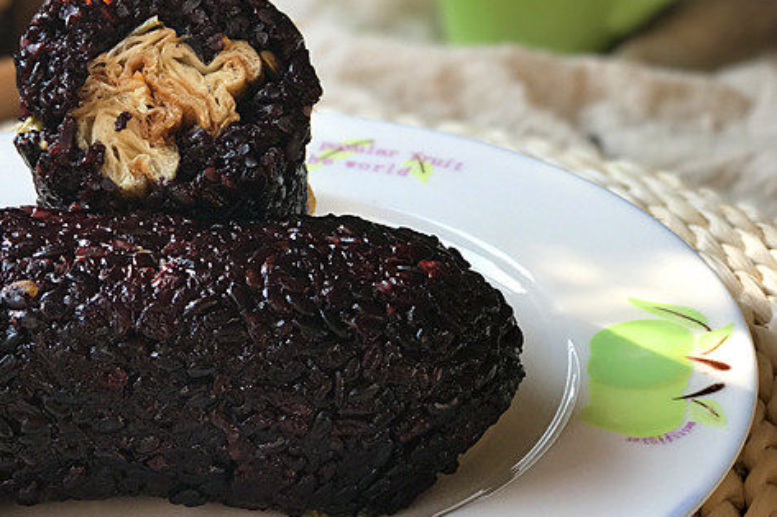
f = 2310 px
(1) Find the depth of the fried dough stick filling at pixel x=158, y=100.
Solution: ~45.7 cm
